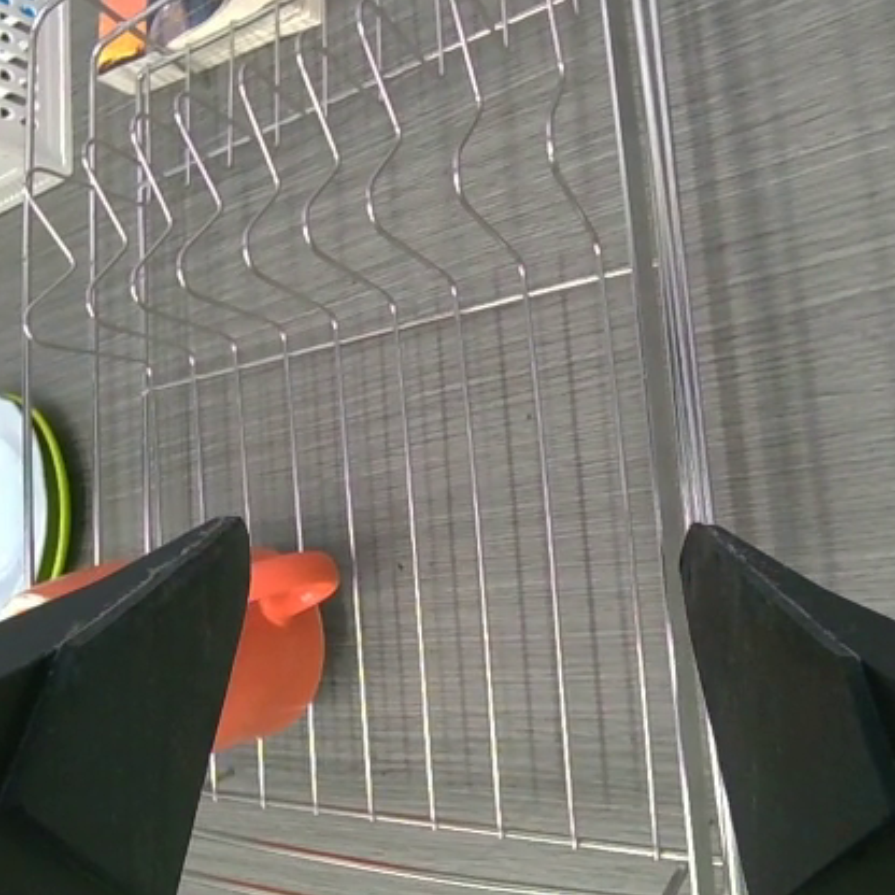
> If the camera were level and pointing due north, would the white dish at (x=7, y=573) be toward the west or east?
west
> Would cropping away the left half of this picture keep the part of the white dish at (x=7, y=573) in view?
no
